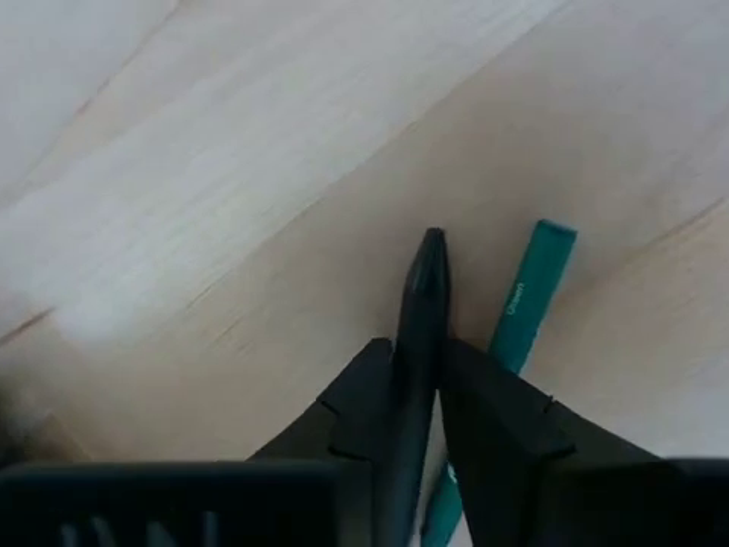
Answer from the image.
ok so the spot at (609,435) and the green pen at pixel (524,297), which one is further away from the camera in this shot
Use a full sentence.

Of the pair the spot at (609,435) and the green pen at pixel (524,297), the one farther out is the green pen at pixel (524,297).

Depth of the spot at (172,236) from the viewer, in cm? No need to be exact. Use a full sentence.

The spot at (172,236) has a depth from the camera of 11 cm.

Camera-to-spot at (435,157) range, in cm? No need to be exact. Use a full sentence.

The image puts the spot at (435,157) at a depth of 10 cm.

